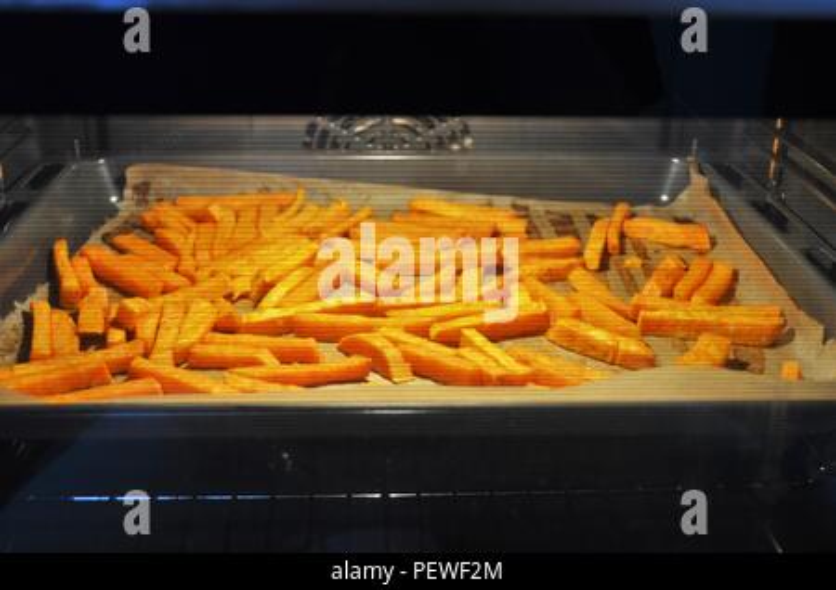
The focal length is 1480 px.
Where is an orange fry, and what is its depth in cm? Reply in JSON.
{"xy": [313, 371], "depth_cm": 76.1}
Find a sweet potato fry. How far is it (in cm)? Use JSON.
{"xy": [712, 325], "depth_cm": 77.7}
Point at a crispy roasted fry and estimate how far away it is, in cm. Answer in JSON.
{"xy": [686, 305], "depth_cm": 79.3}
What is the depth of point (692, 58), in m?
0.602
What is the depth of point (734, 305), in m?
0.771
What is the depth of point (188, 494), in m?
0.667
